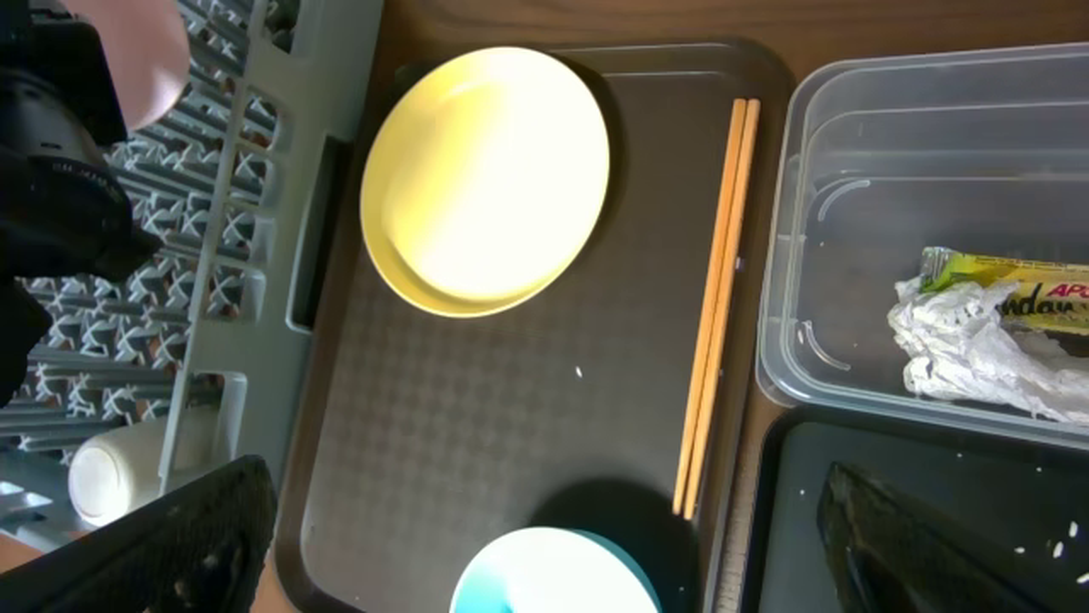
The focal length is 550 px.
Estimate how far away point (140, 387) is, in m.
0.464
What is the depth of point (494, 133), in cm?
38.6
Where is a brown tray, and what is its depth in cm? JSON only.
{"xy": [463, 443], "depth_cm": 36.2}
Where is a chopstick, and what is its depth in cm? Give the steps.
Location: (739, 167)
Endpoints: (684, 516), (748, 100)
Apparent span = sqrt((748 - 684)**2 + (516 - 100)**2) = 421 px
Physical span ~ 23.9 cm
Depth = focal length * physical span / apparent span = 550 * 23.9 / 421 = 31.2 cm
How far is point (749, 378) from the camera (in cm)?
29.9
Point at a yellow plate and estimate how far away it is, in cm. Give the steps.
Location: (485, 176)
Endpoints: (386, 281), (584, 83)
Apparent span = sqrt((584 - 386)**2 + (281 - 83)**2) = 280 px
Physical span ~ 18.5 cm
Depth = focal length * physical span / apparent span = 550 * 18.5 / 280 = 36.3 cm
